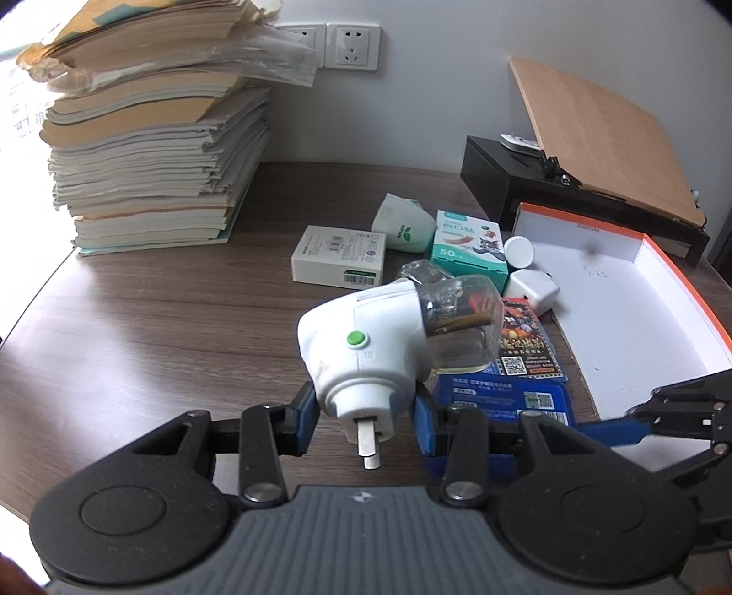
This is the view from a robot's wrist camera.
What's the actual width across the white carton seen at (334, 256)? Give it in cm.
I'd say 7.5 centimetres.

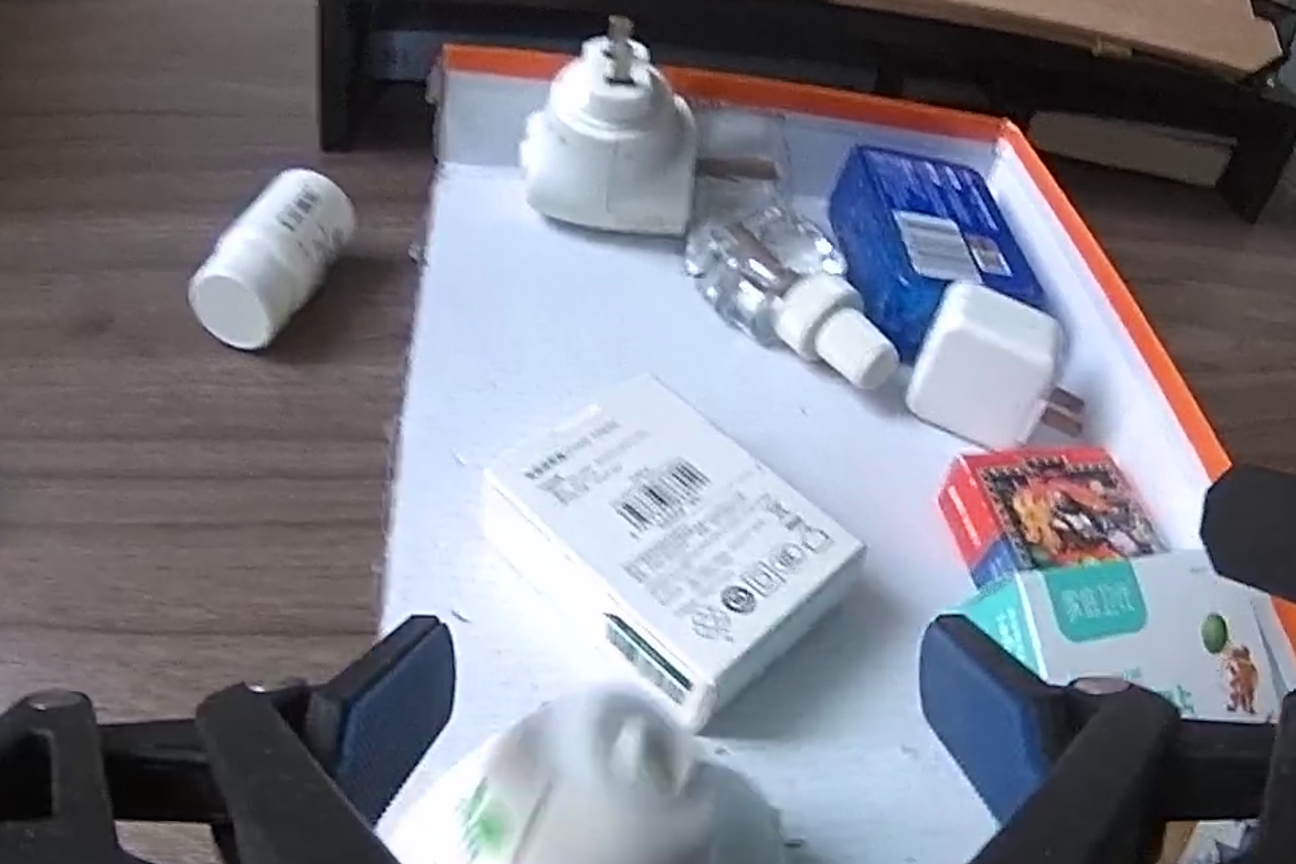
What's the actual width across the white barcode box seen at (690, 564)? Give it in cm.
I'd say 7.8 centimetres.

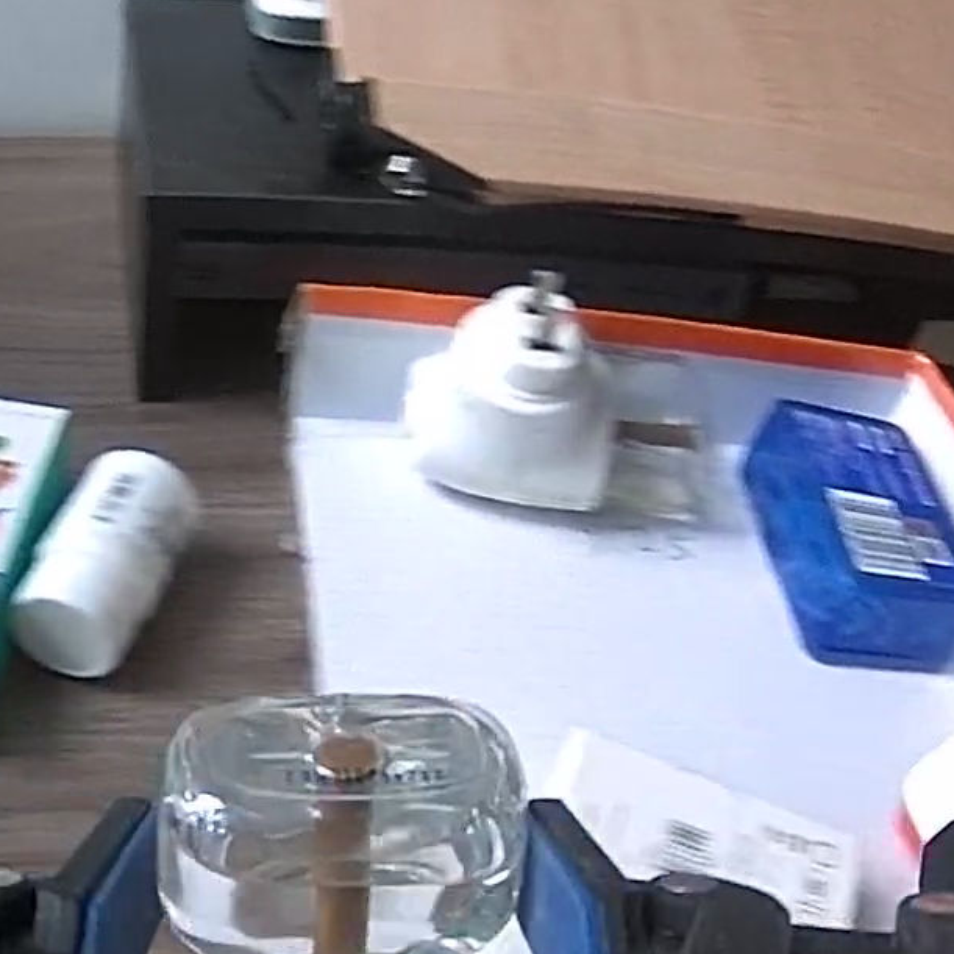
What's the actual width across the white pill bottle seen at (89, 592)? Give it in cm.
I'd say 3.2 centimetres.

